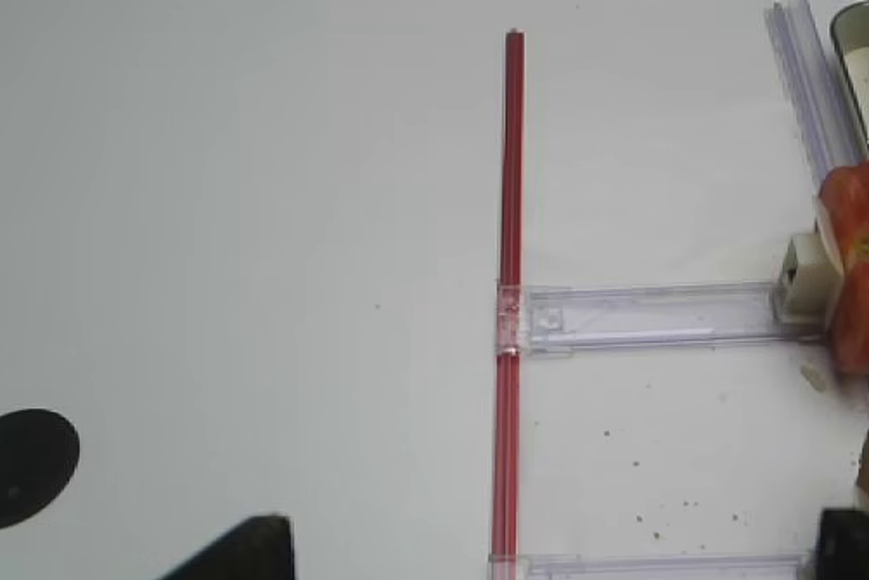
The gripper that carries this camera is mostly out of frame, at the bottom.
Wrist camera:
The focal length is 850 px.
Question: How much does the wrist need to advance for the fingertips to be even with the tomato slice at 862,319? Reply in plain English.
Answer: About 22.3 cm along the axis.

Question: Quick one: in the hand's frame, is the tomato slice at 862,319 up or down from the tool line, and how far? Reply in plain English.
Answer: It's 3.4 cm down in the gripper's frame.

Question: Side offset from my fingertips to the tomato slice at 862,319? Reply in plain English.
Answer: For the tomato slice at 862,319: 12.7 cm right.

